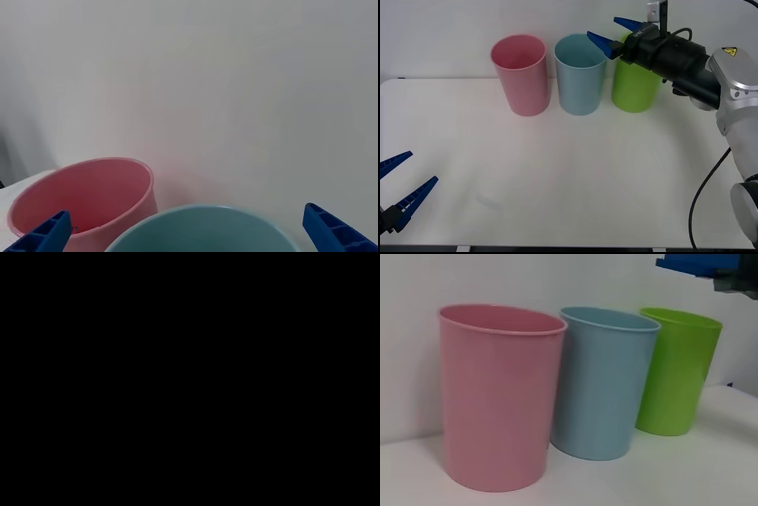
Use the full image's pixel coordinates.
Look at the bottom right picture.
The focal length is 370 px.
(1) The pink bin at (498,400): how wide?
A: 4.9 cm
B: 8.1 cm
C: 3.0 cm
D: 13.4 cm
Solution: D
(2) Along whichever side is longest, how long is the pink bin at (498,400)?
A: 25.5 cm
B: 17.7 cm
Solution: A
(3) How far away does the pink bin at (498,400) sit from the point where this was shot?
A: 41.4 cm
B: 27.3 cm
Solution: A
